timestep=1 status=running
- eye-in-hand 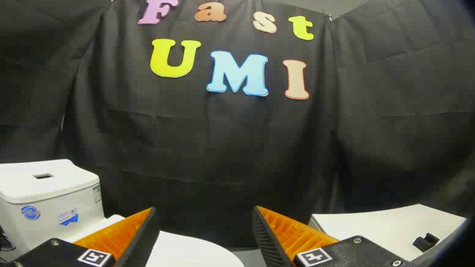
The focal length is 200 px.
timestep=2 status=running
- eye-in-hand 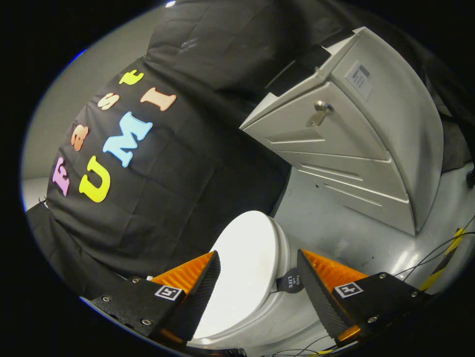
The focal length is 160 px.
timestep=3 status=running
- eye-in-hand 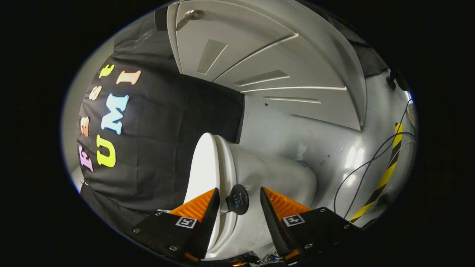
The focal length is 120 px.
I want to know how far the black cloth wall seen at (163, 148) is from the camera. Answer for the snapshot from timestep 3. It's about 80.2 cm away.
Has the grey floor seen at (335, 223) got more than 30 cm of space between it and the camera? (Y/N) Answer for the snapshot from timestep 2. Y
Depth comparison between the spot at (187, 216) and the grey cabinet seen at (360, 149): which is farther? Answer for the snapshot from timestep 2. The spot at (187, 216).
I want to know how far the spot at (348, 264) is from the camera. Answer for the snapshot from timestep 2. Close to 40.8 cm.
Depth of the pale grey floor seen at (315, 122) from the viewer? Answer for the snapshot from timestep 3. Depth: 45.8 cm.
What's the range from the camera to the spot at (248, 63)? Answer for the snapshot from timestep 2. I'd estimate 68.8 cm.
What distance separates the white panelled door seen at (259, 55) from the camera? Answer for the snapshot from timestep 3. The white panelled door seen at (259, 55) sits about 12.3 cm away.
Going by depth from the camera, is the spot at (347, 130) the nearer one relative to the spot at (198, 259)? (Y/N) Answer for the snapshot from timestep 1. N
